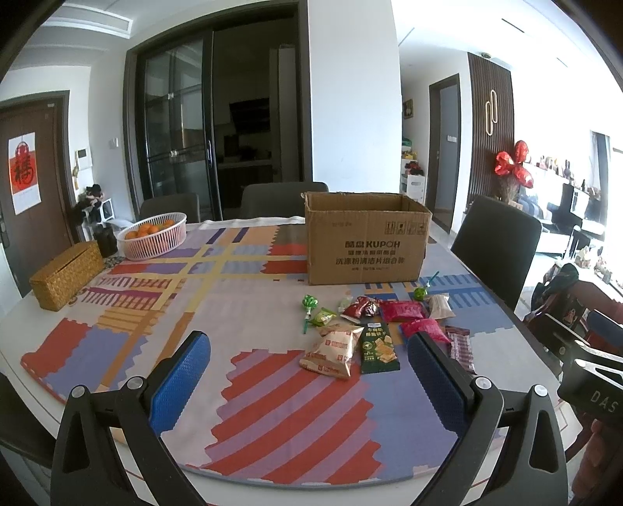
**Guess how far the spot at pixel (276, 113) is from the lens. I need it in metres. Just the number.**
1.500

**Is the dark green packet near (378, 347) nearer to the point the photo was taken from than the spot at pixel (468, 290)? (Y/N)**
Y

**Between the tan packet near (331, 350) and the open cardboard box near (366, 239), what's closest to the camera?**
tan packet

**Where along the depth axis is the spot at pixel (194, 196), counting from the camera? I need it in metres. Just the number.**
0.908

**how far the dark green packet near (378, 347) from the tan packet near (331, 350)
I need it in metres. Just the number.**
0.070

